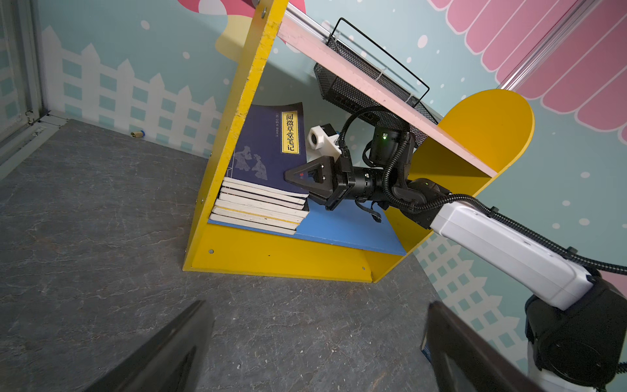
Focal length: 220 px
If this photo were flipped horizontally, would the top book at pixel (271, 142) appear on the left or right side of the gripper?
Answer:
Right
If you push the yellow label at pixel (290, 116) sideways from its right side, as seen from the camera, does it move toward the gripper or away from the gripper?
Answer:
Away from the gripper
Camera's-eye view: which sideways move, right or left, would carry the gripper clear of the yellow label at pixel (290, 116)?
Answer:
Right
